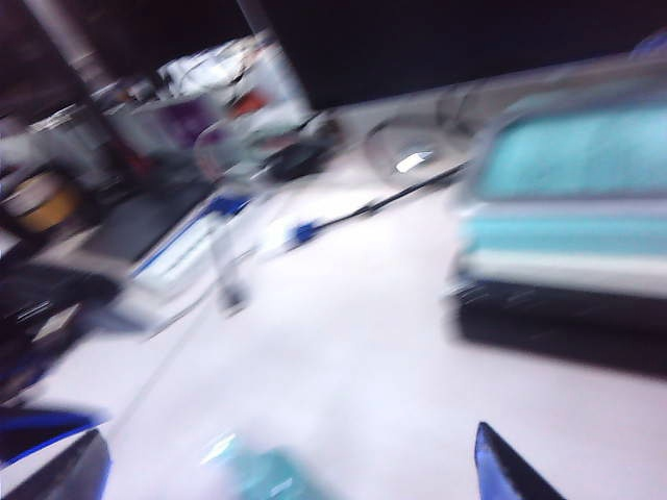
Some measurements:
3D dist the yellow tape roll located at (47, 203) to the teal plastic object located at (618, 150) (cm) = 97.5
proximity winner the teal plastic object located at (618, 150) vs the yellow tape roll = teal plastic object
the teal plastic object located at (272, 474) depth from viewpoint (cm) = 36.3
